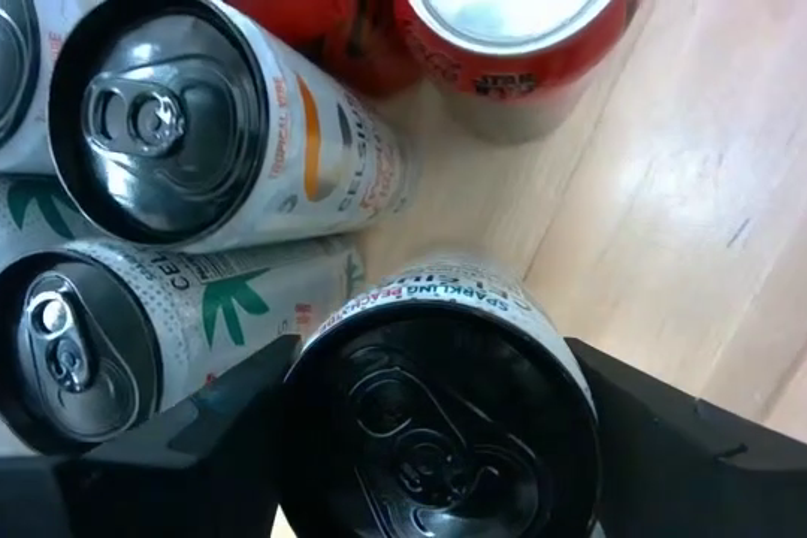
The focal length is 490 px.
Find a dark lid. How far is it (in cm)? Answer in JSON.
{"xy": [435, 392], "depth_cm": 7.6}
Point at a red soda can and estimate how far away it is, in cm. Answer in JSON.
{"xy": [520, 53], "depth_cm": 10.9}
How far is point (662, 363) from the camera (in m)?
0.265
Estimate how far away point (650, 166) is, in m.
0.253
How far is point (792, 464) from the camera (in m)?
0.056
